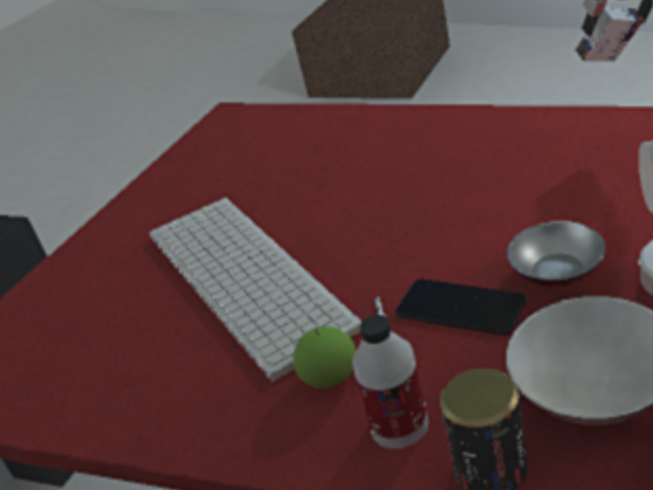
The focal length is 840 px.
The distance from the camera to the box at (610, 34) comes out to 1.21 m.
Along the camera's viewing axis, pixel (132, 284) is 1.27 m out.
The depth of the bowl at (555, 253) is 1.09 m.
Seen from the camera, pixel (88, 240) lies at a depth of 1.41 m.
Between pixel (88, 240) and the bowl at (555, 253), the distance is 0.75 m.
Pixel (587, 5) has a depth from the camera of 1.16 m.
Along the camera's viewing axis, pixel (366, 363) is 0.84 m out.
